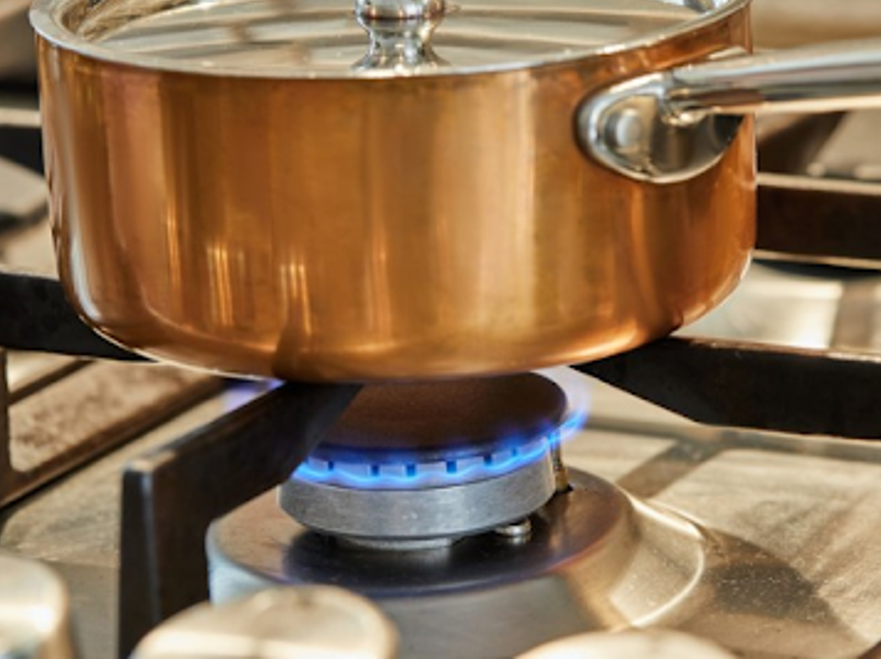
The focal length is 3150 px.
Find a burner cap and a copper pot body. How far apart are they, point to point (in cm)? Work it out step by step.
Burner cap: at (433, 462), depth ≈ 71.3 cm
Copper pot body: at (378, 218), depth ≈ 66.3 cm
Difference in the image plane ≈ 5.7 cm
Depth difference = 71.3 - 66.3 = 5.0 cm
Distance = √(difference in the image plane² + depth difference²) = √(5.7² + 5.0²) = 7.6 cm
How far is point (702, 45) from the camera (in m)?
0.690
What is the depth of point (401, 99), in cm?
65.7
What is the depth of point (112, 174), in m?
0.684
